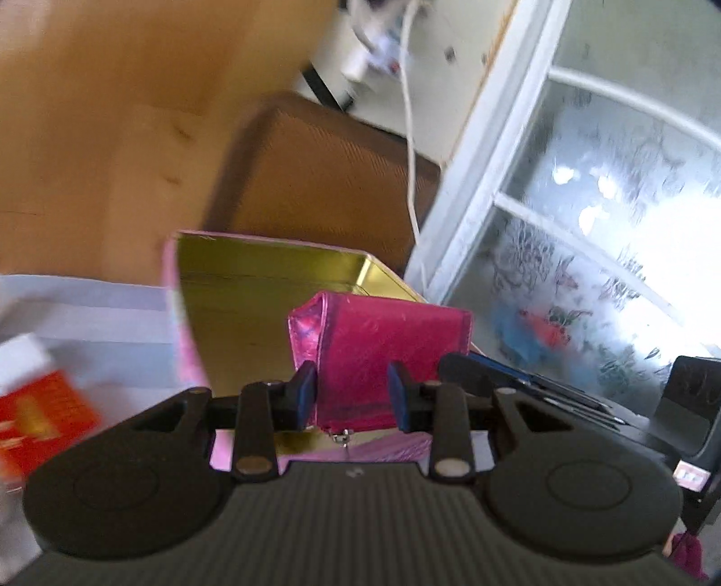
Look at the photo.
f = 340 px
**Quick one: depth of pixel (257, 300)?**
~15.9 in

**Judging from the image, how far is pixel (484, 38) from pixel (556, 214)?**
~13.2 in

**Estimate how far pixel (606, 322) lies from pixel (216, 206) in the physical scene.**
~21.8 in

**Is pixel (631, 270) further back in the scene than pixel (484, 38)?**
no

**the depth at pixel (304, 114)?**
~13.8 in

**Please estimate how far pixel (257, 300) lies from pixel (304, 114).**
~9.1 in

